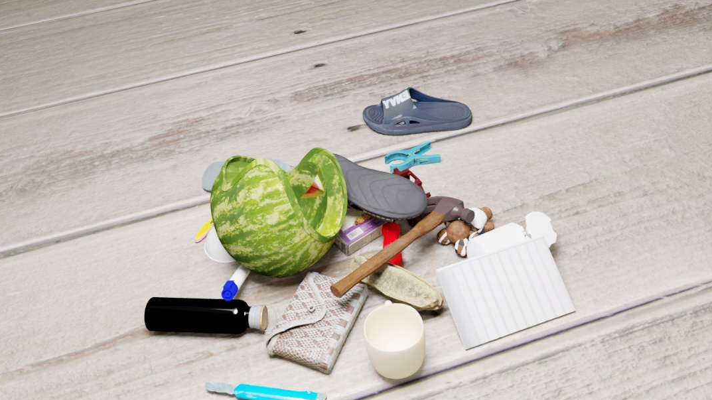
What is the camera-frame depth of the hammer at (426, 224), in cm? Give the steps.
Opposite edges: (330, 289), (474, 210)
Real span across the line of sight ≈ 29.8 cm
Apparent span = √((474 - 330)² + (289 - 210)²) = 164 px
Focal length ≈ 610 px
Distance = focal length × real span / apparent span = 610 × 29.8 / 164 = 110.8 cm
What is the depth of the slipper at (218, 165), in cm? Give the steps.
Opposite edges: (201, 186), (286, 163)
Real span across the line of sight ≈ 19.3 cm
Apparent span = √((286 - 201)² + (186 - 163)²) = 88 px
Distance = focal length × real span / apparent span = 610 × 19.3 / 88 = 133.8 cm
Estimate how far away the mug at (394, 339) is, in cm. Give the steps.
Opposite edges: (394, 302), (394, 379)
Real span across the line of sight ≈ 12.5 cm
Apparent span = 379 - 302 = 77 px
Distance = focal length × real span / apparent span = 610 × 12.5 / 77 = 99.0 cm
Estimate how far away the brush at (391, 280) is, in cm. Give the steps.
Opposite edges: (351, 260), (442, 306)
Real span across the line of sight ≈ 18.3 cm
Apparent span = √((442 - 351)² + (306 - 260)²) = 102 px
Distance = focal length × real span / apparent span = 610 × 18.3 / 102 = 109.4 cm
